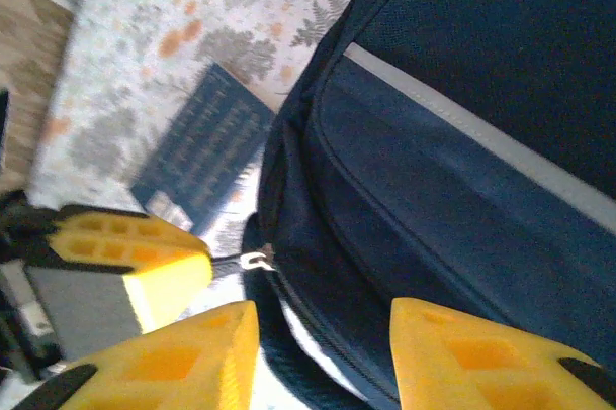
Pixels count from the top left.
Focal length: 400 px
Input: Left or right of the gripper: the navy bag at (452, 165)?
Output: Right
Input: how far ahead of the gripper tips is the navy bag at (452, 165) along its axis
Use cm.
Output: About 11.1 centimetres
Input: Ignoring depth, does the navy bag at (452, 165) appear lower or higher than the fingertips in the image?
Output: Higher
